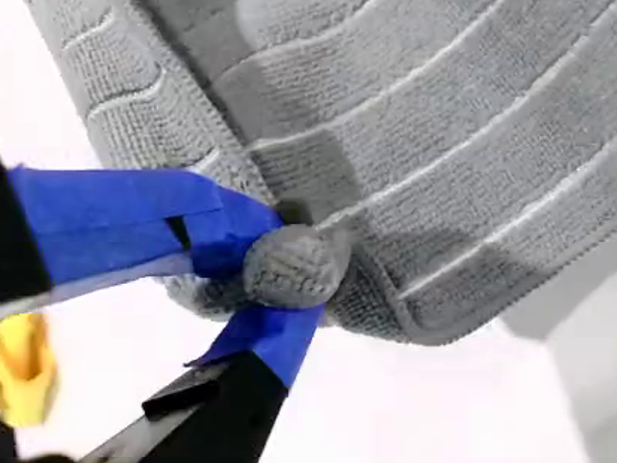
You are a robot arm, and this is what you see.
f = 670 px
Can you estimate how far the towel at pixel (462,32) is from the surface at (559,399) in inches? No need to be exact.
around 4 inches
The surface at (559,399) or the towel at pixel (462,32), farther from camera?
the surface at (559,399)
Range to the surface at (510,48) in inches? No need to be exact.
around 6 inches
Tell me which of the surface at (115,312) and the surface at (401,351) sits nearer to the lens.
the surface at (401,351)
